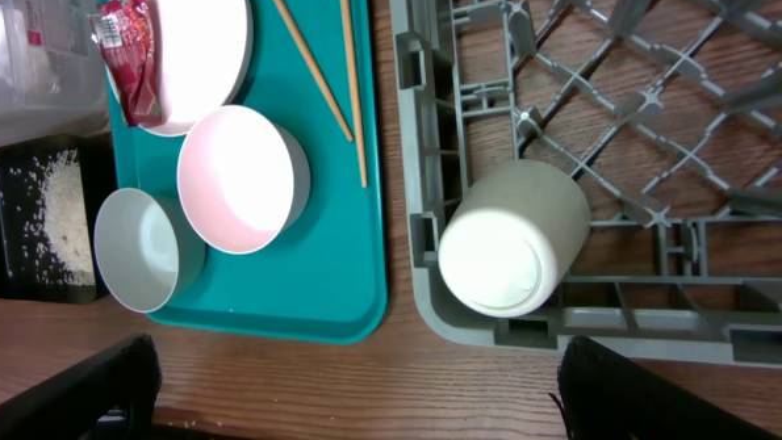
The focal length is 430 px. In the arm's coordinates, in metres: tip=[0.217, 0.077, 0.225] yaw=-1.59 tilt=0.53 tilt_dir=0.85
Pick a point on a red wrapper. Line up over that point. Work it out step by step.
Red wrapper: pixel (122, 28)
Going straight down, the gripper lands at: (461, 252)
Gap right in the image: about -0.347 m
Gap up in the image: about 0.170 m
Image right, in the arm's axes = (cos(yaw), sin(yaw)) = (cos(-1.59), sin(-1.59)) = (-0.019, -1.000)
Image up, in the arm's axes = (-sin(yaw), cos(yaw)) = (1.000, -0.019)
Move = gap right * image right + gap up * image up = -0.347 * (-0.019, -1.000) + 0.170 * (1.000, -0.019) = (0.177, 0.344) m
New position = tip + move = (0.217, 0.077) + (0.177, 0.344) = (0.394, 0.421) m
Distance to move = sqrt(0.177^2 + 0.344^2) = 0.387 m
Lined up already (within 0.02 m)? 0.387 >= 0.02, so no
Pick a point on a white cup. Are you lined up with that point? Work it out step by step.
White cup: pixel (517, 229)
Going straight down, the gripper lands at: (461, 252)
Gap right in the image: about 0.025 m
Gap up in the image: about 0.013 m
Image right, in the arm's axes = (cos(yaw), sin(yaw)) = (cos(-1.59), sin(-1.59)) = (-0.019, -1.000)
Image up, in the arm's axes = (-sin(yaw), cos(yaw)) = (1.000, -0.019)
Move = gap right * image right + gap up * image up = 0.025 * (-0.019, -1.000) + 0.013 * (1.000, -0.019) = (0.013, -0.025) m
New position = tip + move = (0.217, 0.077) + (0.013, -0.025) = (0.230, 0.052) m
Distance to move = sqrt(0.013^2 + (-0.025)^2) = 0.028 m
Lined up (within 0.02 m)? 0.028 >= 0.02, so no
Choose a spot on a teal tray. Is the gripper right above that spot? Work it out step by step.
Teal tray: pixel (301, 290)
Going straight down, the gripper lands at: (461, 252)
Gap right in the image: about -0.162 m
Gap up in the image: about -0.073 m
Image right, in the arm's axes = (cos(yaw), sin(yaw)) = (cos(-1.59), sin(-1.59)) = (-0.019, -1.000)
Image up, in the arm's axes = (-sin(yaw), cos(yaw)) = (1.000, -0.019)
Move = gap right * image right + gap up * image up = -0.162 * (-0.019, -1.000) + (-0.073) * (1.000, -0.019) = (-0.070, 0.163) m
New position = tip + move = (0.217, 0.077) + (-0.070, 0.163) = (0.147, 0.240) m
Distance to move = sqrt((-0.070)^2 + 0.163^2) = 0.177 m
Lined up (within 0.02 m)? 0.177 >= 0.02, so no
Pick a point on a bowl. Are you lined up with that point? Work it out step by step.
Bowl: pixel (243, 164)
Going straight down, the gripper lands at: (461, 252)
Gap right in the image: about -0.215 m
Gap up in the image: about 0.039 m
Image right, in the arm's axes = (cos(yaw), sin(yaw)) = (cos(-1.59), sin(-1.59)) = (-0.019, -1.000)
Image up, in the arm's axes = (-sin(yaw), cos(yaw)) = (1.000, -0.019)
Move = gap right * image right + gap up * image up = -0.215 * (-0.019, -1.000) + 0.039 * (1.000, -0.019) = (0.043, 0.214) m
New position = tip + move = (0.217, 0.077) + (0.043, 0.214) = (0.260, 0.291) m
Distance to move = sqrt(0.043^2 + 0.214^2) = 0.218 m
Lined up (within 0.02 m)? 0.218 >= 0.02, so no
